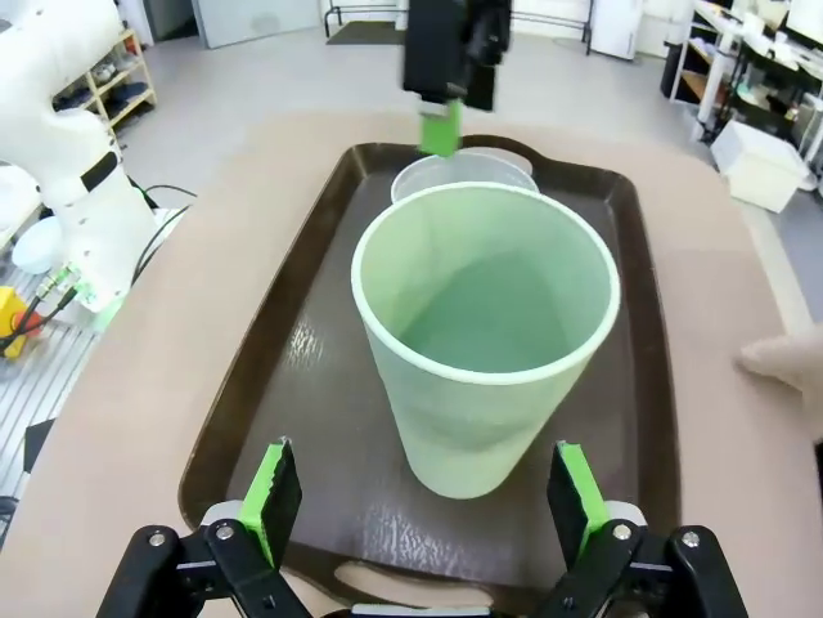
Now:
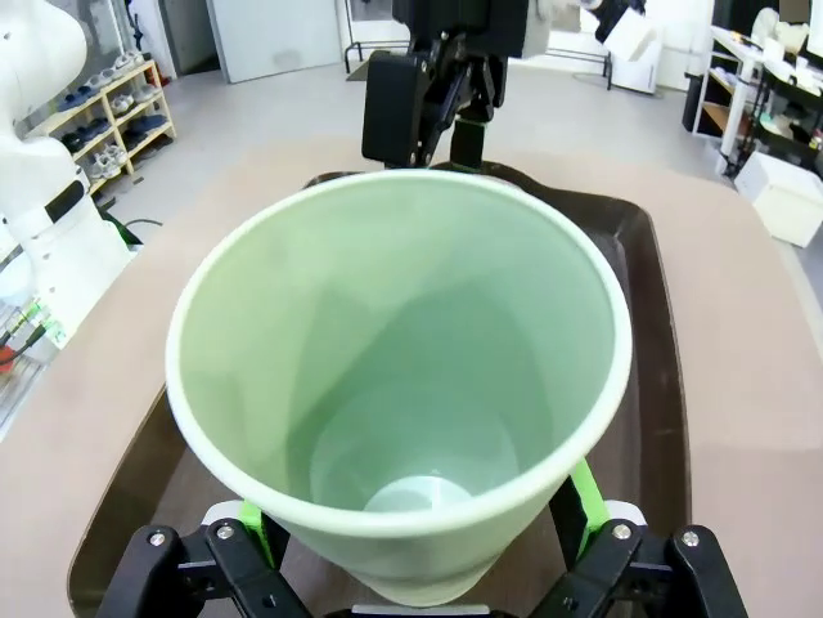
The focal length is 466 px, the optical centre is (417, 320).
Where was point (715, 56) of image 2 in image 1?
[695, 26]
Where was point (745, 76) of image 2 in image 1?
[723, 48]
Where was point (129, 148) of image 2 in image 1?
[111, 116]
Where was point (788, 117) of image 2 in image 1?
[766, 88]
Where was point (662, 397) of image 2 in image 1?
[649, 328]
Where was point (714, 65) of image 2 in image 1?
[693, 35]
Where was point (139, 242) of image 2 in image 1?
[157, 206]
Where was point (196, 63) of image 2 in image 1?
[172, 29]
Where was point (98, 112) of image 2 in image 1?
[80, 82]
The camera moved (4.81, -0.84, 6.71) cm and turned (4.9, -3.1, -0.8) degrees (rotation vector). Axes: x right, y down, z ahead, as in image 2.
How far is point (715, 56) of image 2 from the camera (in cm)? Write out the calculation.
In image 1: (695, 26)
Lens distortion: too large to triangulate
Depth ~ 197.1 cm
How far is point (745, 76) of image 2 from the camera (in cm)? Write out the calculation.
In image 1: (723, 48)
Lens distortion: too large to triangulate
Depth ~ 161.5 cm
